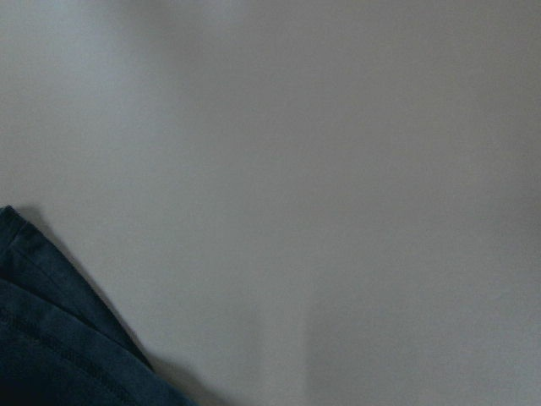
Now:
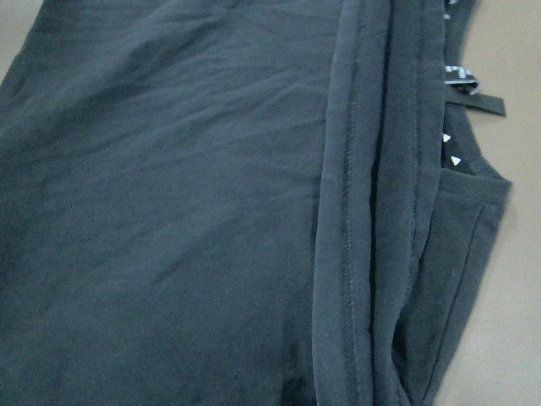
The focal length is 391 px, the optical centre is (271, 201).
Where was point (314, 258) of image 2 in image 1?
out of view
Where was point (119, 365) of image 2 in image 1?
out of view
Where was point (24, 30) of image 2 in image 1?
out of view
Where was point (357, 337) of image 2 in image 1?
out of view
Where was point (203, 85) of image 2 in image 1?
out of view
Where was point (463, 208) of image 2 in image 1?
out of view
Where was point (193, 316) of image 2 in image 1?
out of view
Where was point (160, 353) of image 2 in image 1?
out of view
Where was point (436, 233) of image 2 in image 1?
out of view
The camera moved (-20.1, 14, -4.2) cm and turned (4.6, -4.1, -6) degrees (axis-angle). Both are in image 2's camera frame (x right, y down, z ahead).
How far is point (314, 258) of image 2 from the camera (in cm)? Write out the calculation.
In image 1: out of view, so can't triangulate
Depth by eye ≈ 23.0 cm
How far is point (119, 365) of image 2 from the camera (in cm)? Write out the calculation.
In image 1: out of view, so can't triangulate
Depth by eye ≈ 21.4 cm
